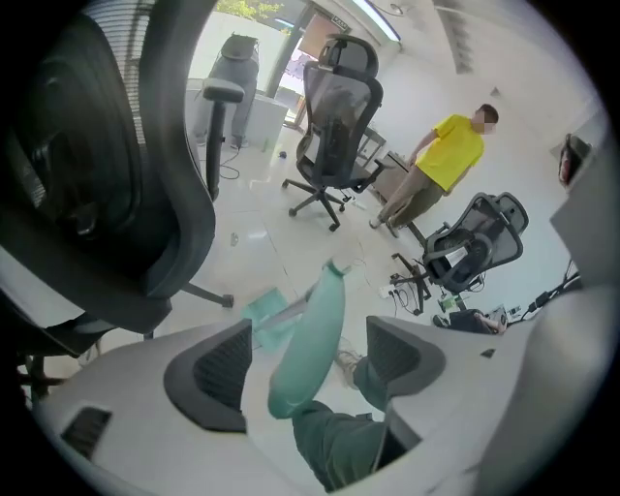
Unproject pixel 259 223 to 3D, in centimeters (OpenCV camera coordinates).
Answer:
(-49.6, -21.4, 133.4)

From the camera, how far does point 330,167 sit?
3.402 feet

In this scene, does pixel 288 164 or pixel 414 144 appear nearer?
pixel 288 164

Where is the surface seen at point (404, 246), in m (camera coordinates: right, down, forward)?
(1.705, 0.013, 2.431)

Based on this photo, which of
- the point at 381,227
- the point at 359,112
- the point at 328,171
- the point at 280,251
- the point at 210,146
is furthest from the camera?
the point at 381,227

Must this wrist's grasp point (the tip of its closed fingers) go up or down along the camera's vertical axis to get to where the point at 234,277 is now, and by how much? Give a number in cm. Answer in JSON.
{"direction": "down", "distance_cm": 17.7}

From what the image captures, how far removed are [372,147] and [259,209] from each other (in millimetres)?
3578

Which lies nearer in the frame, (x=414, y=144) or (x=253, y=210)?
(x=253, y=210)

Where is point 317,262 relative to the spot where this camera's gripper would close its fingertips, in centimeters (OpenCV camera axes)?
(4.6, 10.0, 126.6)

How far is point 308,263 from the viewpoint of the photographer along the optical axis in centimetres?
132.3

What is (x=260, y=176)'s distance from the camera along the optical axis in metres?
1.749

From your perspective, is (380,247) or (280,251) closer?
(280,251)

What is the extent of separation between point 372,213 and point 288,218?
5.694 feet

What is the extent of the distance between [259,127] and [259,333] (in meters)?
2.744

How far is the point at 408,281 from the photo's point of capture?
5.545ft

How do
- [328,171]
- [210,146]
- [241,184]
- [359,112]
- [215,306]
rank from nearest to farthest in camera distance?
[210,146]
[359,112]
[215,306]
[328,171]
[241,184]

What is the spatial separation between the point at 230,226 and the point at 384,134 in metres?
4.300

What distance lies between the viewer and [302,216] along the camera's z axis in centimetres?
164.5

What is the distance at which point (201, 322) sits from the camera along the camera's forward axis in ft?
2.403

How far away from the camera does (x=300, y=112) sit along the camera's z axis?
11.606 feet

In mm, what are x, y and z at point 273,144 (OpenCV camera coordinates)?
(-682, -1825, 2296)

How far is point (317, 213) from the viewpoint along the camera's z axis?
70.67 inches

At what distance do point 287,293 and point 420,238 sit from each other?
3.570 m

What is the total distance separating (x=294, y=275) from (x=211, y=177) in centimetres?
92.8

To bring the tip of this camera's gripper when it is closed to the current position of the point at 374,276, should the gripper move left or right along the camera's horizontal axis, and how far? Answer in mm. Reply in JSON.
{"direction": "right", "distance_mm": 729}

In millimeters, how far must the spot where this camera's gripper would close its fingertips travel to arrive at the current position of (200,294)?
803

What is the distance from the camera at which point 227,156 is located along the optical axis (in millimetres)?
1715
